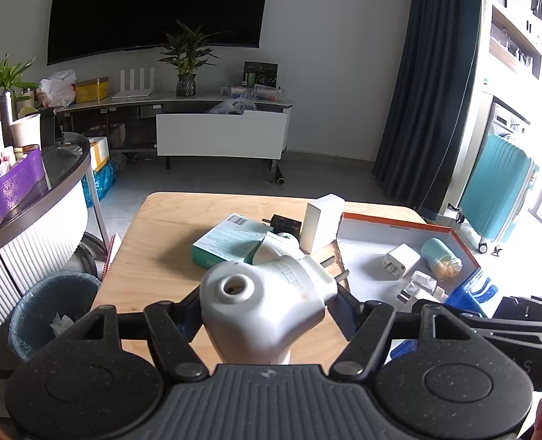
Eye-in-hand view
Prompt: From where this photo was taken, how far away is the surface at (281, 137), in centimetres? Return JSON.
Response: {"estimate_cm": 120.1}

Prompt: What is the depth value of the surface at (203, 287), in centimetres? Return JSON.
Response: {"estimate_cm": 10.5}

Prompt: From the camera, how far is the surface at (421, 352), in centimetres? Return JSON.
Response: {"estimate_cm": 6.0}

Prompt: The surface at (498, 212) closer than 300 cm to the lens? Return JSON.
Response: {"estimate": true}

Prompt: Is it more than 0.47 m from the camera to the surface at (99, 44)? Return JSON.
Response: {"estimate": true}

